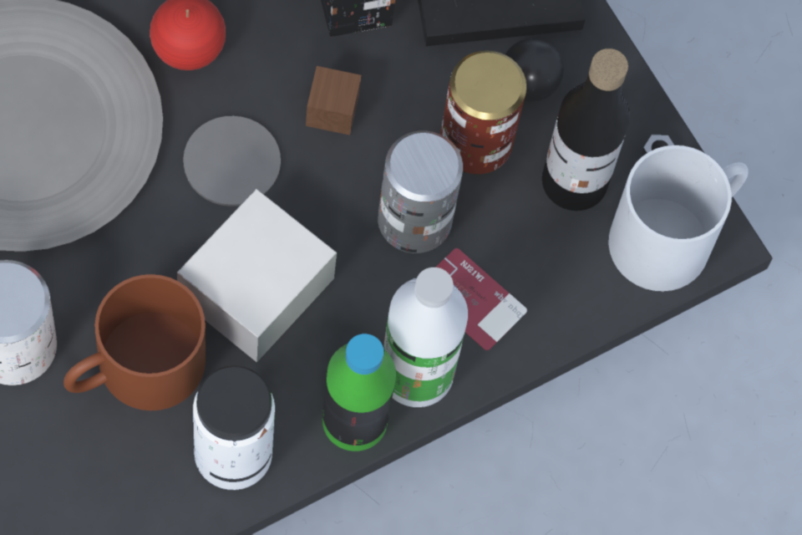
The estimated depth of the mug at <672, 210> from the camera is 2.40 meters.
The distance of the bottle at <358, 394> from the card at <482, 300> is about 0.22 meters.
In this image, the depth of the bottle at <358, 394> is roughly 2.18 meters.
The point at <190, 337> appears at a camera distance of 2.32 meters.
